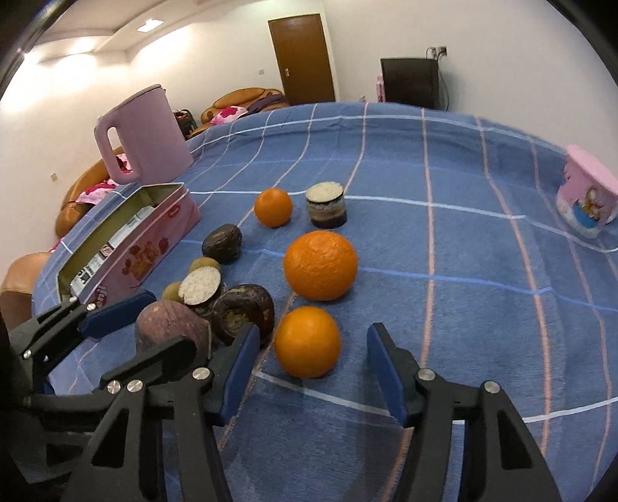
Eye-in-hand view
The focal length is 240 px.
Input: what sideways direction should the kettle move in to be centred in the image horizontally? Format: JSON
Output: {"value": "right"}
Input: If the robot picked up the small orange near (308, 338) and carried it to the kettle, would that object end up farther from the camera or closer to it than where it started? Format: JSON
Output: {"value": "farther"}
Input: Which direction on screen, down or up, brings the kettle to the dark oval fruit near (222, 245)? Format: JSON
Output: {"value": "down"}
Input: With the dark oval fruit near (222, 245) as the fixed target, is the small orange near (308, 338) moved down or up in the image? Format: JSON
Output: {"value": "up"}
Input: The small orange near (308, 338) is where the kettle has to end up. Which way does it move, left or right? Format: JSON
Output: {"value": "right"}
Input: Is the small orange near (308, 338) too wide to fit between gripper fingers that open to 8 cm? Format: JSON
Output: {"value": false}
